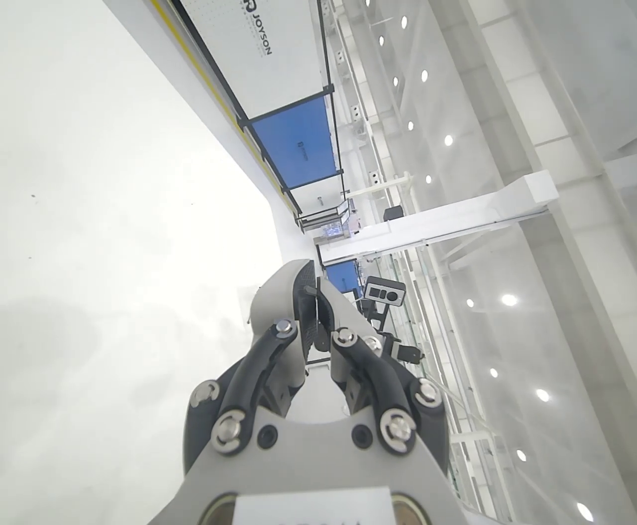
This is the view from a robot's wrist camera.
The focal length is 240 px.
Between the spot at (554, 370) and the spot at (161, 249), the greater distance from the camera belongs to the spot at (554, 370).
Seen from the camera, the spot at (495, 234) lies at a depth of 12 ft.
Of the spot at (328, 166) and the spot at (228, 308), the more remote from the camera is the spot at (328, 166).
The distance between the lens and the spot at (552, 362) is 10 ft.
